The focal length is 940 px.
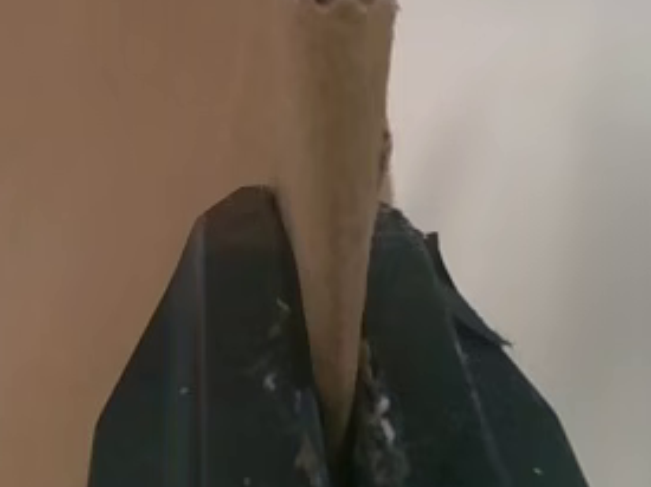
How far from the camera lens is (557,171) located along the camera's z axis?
35.5 centimetres

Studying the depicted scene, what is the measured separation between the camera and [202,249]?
0.235ft

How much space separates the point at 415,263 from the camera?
0.238 feet

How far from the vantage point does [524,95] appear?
0.405 metres

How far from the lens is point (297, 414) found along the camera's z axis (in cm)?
6.2

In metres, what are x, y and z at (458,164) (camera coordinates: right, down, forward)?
(0.047, -0.029, 0.346)

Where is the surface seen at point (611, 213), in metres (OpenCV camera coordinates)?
(0.099, -0.011, 0.338)

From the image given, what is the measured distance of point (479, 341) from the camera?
0.231ft

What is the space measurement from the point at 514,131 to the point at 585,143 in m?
0.028

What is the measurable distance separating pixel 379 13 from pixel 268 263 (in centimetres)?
2.0

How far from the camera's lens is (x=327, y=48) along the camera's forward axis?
0.213 feet

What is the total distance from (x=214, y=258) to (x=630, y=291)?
25.4 centimetres

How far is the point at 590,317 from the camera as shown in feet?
0.946

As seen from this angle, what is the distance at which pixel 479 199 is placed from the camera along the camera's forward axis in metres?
0.329

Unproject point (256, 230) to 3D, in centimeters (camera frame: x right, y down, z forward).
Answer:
(-0.5, -0.1, 7.3)
